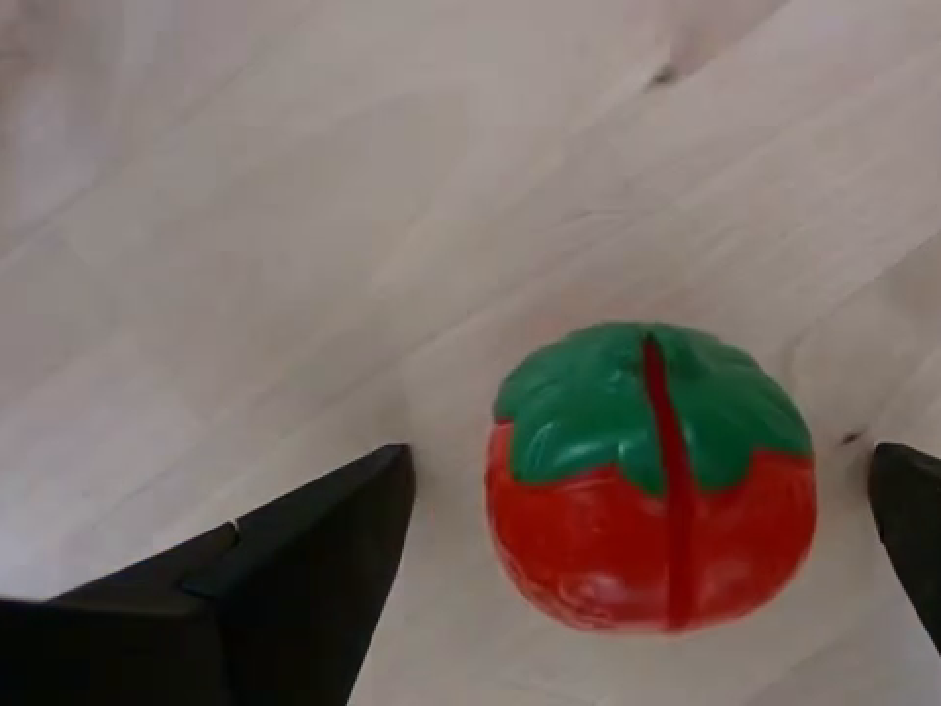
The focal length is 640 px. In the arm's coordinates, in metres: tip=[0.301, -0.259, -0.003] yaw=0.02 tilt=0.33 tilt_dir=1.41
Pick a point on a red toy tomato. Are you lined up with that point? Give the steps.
Red toy tomato: pixel (649, 477)
Spot straight below the gripper: (625, 470)
Offset right in the image ≈ -0.003 m
Offset up in the image ≈ 0.007 m
Image right, in the arm's axes = (cos(yaw), sin(yaw)) = (cos(0.02), sin(0.02)) = (1.000, 0.020)
Image up, in the arm's axes = (-sin(yaw), cos(yaw)) = (-0.020, 1.000)
Move = offset right × image right + offset up × image up = -0.003 × (1.000, 0.020) + 0.007 × (-0.020, 1.000) = (-0.003, 0.007) m
Goal = tip + move = (0.301, -0.259) + (-0.003, 0.007) = (0.298, -0.252) m
Distance to move = √((-0.003)² + 0.007²) = 0.008 m
Lined up (within 0.02 m)? 0.008 < 0.02, so yes
